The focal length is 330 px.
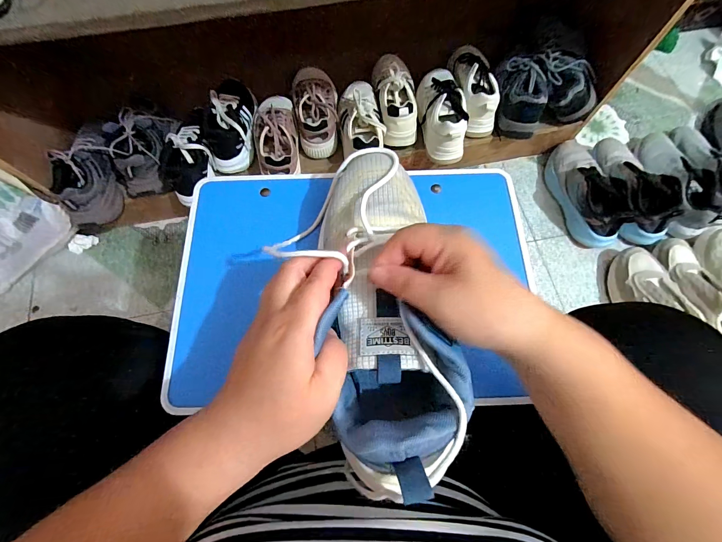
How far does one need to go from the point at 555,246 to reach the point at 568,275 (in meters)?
0.080

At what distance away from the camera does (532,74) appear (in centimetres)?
71.1

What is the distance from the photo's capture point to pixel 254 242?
0.339 m

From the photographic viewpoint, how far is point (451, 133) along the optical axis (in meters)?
0.680

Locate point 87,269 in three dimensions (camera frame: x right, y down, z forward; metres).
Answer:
(-0.659, -0.003, 0.783)

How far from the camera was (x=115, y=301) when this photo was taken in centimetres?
75.2

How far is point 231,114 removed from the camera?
700 mm

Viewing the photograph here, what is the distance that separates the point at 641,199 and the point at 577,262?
18.8 centimetres

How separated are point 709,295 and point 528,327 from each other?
2.539 feet

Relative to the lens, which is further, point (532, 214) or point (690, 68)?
point (690, 68)

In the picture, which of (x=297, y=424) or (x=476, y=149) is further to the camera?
(x=476, y=149)

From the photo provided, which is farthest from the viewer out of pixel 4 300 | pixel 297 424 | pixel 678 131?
pixel 678 131

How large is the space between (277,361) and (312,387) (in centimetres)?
2.5

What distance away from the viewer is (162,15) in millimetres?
425

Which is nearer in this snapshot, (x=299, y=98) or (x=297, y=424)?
(x=297, y=424)

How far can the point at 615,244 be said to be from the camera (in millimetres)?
784

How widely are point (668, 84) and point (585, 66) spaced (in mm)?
567

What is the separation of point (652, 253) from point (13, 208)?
1377 mm

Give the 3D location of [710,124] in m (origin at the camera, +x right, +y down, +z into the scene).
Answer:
(0.987, -0.413, 0.918)

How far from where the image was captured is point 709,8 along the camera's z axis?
1.007 m

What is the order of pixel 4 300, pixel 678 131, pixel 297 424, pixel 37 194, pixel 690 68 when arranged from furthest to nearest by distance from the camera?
pixel 690 68 > pixel 678 131 > pixel 4 300 > pixel 37 194 > pixel 297 424

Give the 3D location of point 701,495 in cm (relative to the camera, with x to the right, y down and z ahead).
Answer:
(19.0, 12.5, 18.2)

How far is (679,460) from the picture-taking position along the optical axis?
18.4 centimetres
